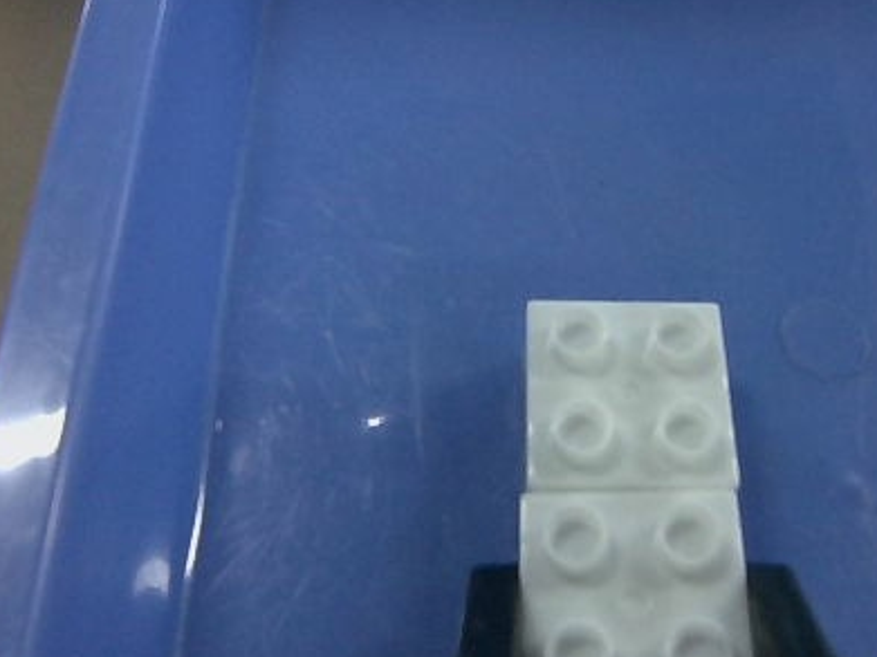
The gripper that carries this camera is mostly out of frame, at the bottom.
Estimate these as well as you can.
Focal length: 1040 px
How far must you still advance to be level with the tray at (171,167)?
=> 26 millimeters.
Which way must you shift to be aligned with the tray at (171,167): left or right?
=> Left.
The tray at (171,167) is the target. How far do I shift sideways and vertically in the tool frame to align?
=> Left by 78 millimeters, up by 71 millimeters.
